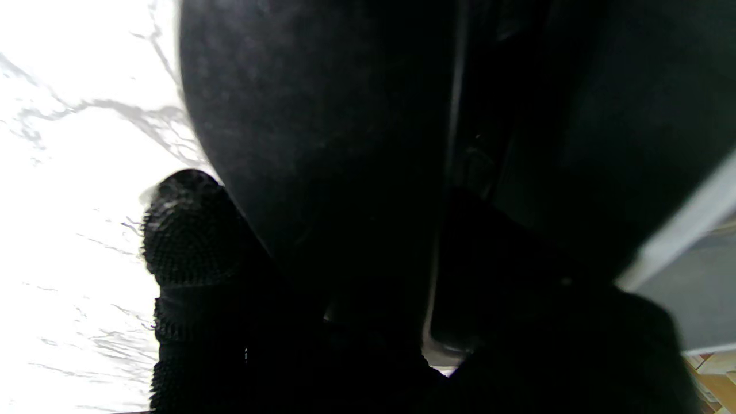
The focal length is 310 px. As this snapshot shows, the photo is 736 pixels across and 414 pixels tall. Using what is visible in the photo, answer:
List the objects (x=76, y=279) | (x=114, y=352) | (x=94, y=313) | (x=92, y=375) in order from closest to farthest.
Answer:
(x=76, y=279) → (x=94, y=313) → (x=114, y=352) → (x=92, y=375)

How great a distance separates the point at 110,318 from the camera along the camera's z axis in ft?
0.687

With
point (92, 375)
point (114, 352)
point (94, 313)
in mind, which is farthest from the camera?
point (92, 375)

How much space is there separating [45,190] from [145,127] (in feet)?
0.188

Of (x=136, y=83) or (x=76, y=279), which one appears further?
(x=76, y=279)

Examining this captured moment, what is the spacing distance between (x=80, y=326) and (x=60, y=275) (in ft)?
0.245

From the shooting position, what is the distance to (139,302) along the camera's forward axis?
0.196 metres

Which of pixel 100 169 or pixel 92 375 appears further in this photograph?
pixel 92 375

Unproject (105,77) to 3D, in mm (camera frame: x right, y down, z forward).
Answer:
(-74, -39, 90)

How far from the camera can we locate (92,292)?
182 millimetres

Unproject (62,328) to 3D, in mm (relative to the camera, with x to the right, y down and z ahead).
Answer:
(-207, 82, 215)

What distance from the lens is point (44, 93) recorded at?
9.2 cm

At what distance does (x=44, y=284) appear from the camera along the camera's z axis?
0.171 m

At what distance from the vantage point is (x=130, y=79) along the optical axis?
0.300ft

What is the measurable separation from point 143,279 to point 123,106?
11.7cm

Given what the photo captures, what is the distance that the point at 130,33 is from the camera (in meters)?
0.082

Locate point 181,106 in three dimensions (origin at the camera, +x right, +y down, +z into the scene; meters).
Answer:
(-0.057, -0.033, 0.099)

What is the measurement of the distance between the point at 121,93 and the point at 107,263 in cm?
10.9

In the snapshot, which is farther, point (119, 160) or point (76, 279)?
point (76, 279)

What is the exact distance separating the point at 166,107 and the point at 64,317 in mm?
198

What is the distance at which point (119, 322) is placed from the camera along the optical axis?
0.707ft

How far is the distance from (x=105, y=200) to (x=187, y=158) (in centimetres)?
4.5

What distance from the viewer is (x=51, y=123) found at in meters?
0.100
